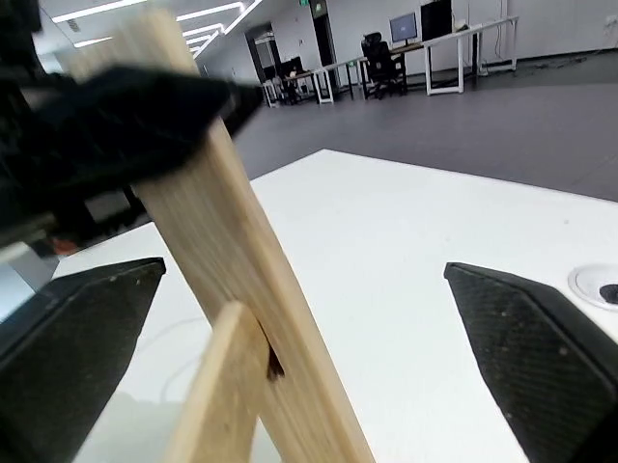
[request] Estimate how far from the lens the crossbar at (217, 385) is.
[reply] 6.9 cm
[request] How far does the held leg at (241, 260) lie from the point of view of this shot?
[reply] 9.2 cm
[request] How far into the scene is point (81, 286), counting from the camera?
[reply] 6.5 cm
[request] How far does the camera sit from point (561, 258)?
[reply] 26.8 cm
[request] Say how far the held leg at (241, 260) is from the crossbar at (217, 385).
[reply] 3.6 cm
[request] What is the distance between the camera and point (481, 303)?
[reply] 7.9 cm
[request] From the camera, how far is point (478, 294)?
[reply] 8.0 cm
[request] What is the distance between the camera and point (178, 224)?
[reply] 9.7 cm
